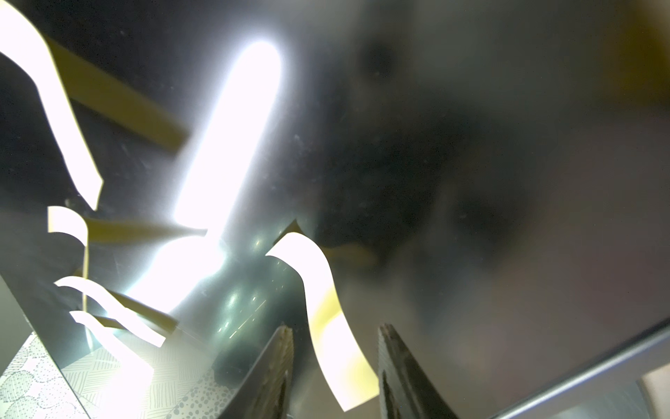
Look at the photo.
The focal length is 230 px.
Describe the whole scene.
Several pale, curled strips that look like paper are on a dark, glossy surface, with one strip between the two dark gripper fingers at the bottom. A bright elongated light is reflected in the surface. Patterned material is visible in the lower left corner.
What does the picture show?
A gripper's two dark fingers are near a curled, pale yellowish strip on a shiny dark surface, with more strips to the left.
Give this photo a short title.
Curled Paper Strips on Dark Glossy Surface
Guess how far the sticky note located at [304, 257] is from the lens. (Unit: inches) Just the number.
4.2
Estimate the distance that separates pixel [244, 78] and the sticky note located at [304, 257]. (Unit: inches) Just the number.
2.7
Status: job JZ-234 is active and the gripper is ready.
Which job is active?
JZ-234
